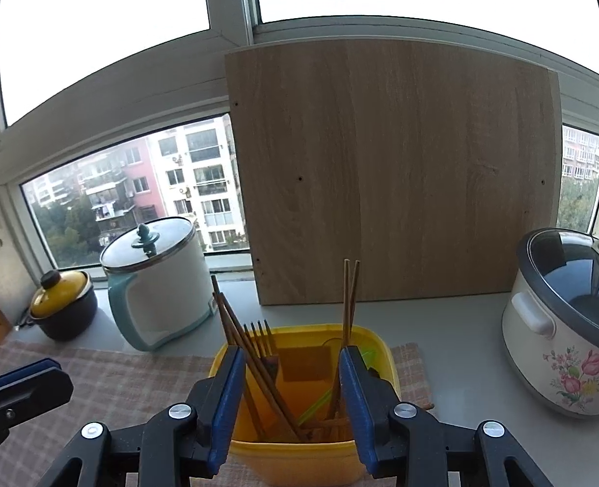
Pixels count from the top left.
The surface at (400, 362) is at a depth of 14 in.
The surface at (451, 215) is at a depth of 17 in.
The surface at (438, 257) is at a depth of 18 in.
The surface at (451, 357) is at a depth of 14 in.
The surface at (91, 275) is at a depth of 25 in.
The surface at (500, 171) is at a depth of 15 in.
